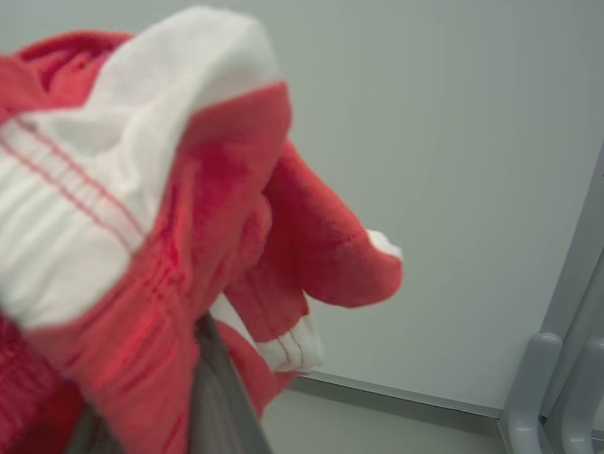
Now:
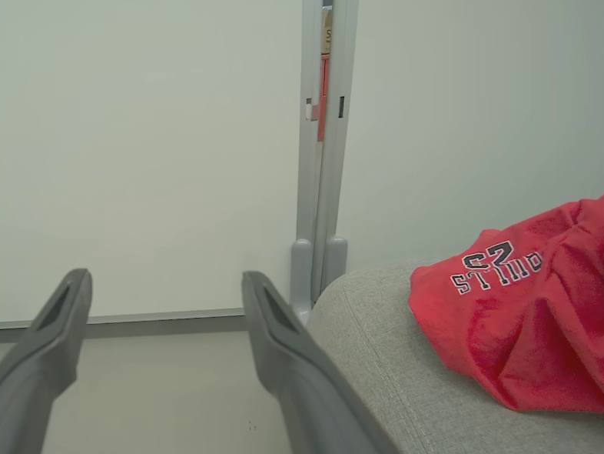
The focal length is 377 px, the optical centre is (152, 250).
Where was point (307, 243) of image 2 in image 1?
[557, 341]
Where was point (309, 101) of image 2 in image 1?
out of view
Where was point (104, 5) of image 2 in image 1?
[340, 3]
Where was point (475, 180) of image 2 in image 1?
out of view
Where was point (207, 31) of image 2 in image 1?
[478, 43]
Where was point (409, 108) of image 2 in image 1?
out of view
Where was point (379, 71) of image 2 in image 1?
out of view
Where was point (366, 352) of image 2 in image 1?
out of view
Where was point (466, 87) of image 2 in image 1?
out of view
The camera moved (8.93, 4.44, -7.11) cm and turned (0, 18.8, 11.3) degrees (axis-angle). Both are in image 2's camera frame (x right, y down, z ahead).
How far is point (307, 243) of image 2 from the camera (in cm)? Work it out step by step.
Same point in image 1: (557, 341)
Lens distortion: too large to triangulate
Depth by eye ~ 73.3 cm
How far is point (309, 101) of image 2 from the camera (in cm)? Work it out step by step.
Same point in image 1: out of view, so can't triangulate
Depth by eye ~ 63.5 cm
